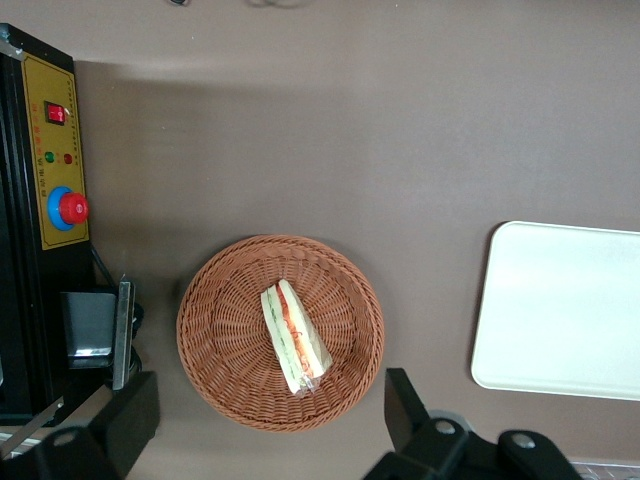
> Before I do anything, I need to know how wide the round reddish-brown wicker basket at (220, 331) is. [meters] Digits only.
0.290
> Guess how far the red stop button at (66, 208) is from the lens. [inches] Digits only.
19.4
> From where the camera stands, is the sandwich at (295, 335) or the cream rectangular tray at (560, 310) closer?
sandwich
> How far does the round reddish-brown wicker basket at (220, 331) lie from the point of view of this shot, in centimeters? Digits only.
58.9
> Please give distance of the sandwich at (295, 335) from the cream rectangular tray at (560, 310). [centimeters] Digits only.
41.2
